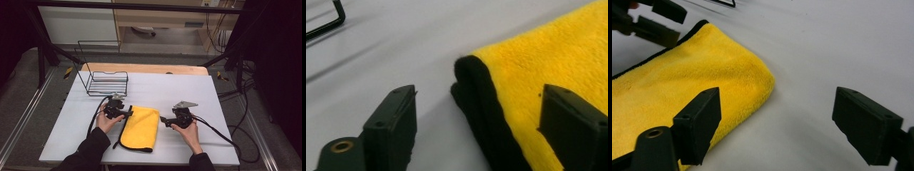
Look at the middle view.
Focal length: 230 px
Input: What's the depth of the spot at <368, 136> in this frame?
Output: 6.6 centimeters
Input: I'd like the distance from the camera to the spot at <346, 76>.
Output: 13.8 centimeters
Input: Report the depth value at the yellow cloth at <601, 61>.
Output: 15.8 centimeters
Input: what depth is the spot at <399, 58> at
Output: 14.8 centimeters
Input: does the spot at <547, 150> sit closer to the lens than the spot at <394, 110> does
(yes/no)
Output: no
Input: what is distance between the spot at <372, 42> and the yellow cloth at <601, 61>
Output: 15.5 centimeters
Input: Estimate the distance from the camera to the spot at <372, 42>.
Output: 15.1 centimeters
